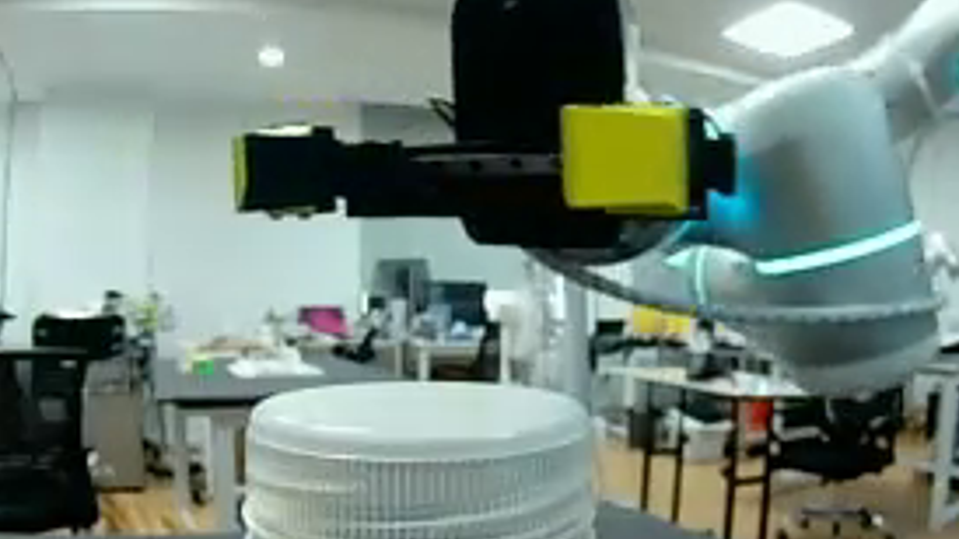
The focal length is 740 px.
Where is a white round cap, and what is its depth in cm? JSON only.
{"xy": [418, 512], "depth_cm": 7.8}
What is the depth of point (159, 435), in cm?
337.1
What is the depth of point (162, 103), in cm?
353.4
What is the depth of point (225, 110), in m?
3.60
